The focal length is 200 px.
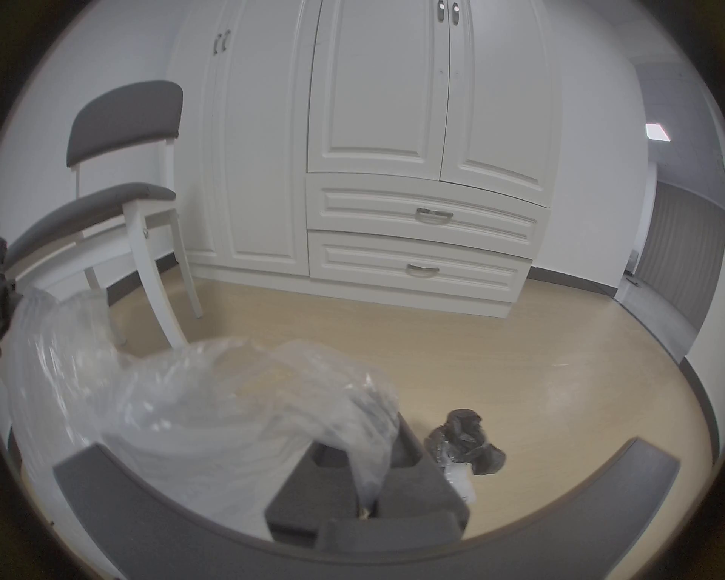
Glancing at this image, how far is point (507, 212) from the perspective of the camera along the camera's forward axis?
49.4 cm

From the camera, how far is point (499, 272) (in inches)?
23.50

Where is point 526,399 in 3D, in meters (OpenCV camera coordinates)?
(0.423, 0.282, 0.374)

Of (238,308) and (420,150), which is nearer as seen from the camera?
(420,150)

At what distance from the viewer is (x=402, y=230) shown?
0.579 metres

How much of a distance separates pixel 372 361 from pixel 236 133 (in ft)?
2.814

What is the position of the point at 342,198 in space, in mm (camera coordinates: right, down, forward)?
(-63, -278, 558)

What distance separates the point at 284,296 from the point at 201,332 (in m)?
0.333

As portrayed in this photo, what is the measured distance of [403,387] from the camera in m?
0.429

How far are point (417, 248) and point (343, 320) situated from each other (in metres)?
0.335

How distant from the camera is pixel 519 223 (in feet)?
1.645

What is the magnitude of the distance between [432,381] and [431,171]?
1.861ft

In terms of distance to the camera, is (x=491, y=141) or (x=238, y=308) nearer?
(x=491, y=141)

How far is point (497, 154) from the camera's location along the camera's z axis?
0.429 metres

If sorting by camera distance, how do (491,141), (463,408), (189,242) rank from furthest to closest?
(189,242) > (491,141) > (463,408)

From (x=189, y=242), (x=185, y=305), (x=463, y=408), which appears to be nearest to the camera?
(x=463, y=408)

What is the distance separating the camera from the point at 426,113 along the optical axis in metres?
0.413

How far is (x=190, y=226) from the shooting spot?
2.220 feet

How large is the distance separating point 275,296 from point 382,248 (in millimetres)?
458

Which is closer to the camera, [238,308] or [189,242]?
[238,308]

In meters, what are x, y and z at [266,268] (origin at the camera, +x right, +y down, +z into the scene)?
(-0.384, -0.087, 0.730)

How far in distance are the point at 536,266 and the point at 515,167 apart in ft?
3.236

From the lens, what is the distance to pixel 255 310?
2.119 ft
